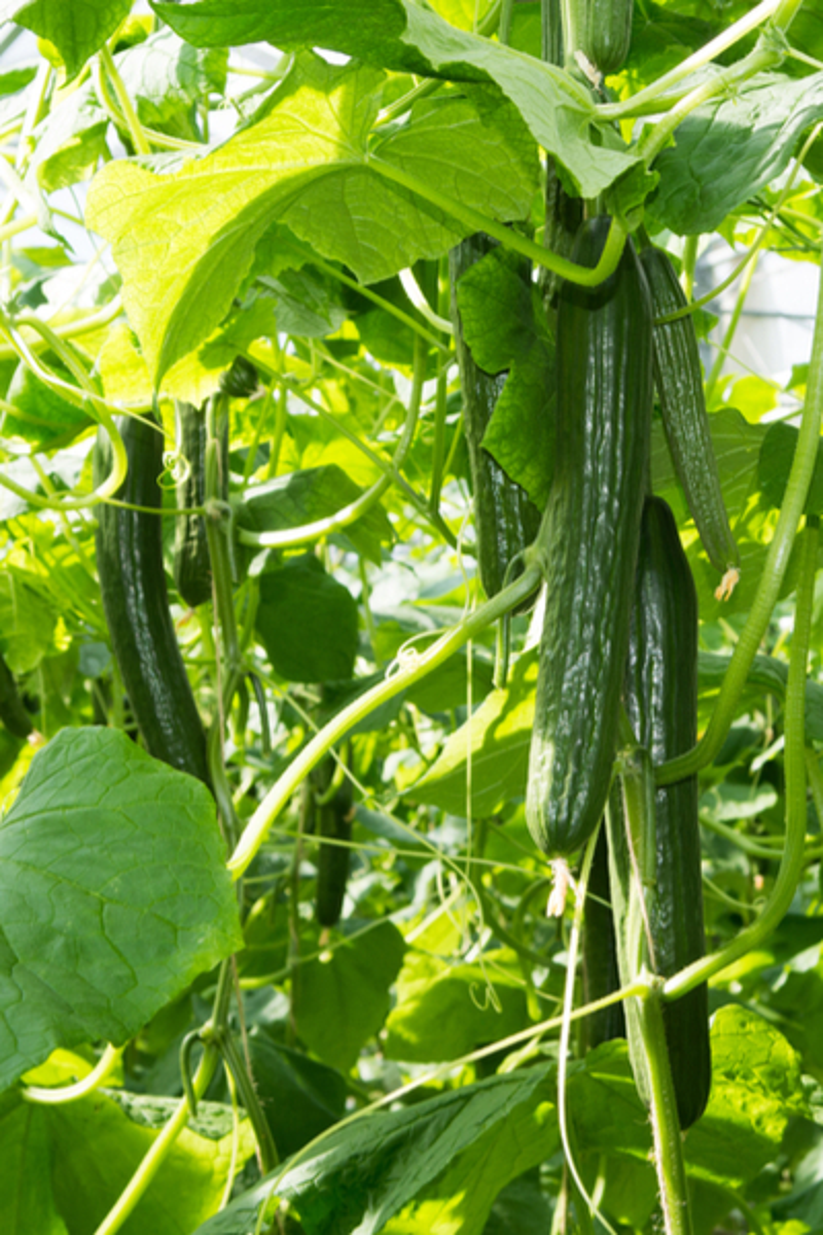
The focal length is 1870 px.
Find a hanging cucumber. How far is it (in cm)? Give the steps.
Position in the image: (589, 540)
Endpoints: (564, 855), (607, 219)
Span in the image = √((607 - 564)² + (855 - 219)²) = 637 px
True span ≈ 29.5 cm
Distance = focal length × true span / span in the image = 1870 × 29.5 / 637 = 86.6 cm
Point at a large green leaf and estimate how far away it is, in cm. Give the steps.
Position in the image: (301, 194)
Endpoints: (116, 260), (523, 128)
Span in the image = √((523 - 116)² + (260 - 128)²) = 428 px
True span ≈ 20.5 cm
Distance = focal length × true span / span in the image = 1870 × 20.5 / 428 = 89.6 cm
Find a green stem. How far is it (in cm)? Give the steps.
Position in the image: (365, 709)
Endpoints: (229, 861), (533, 565)
Span in the image = √((533 - 229)² + (861 - 565)²) = 424 px
True span ≈ 20.5 cm
Distance = focal length × true span / span in the image = 1870 × 20.5 / 424 = 90.4 cm
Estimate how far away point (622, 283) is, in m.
0.88
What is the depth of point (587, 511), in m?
0.87
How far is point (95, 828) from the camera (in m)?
0.89
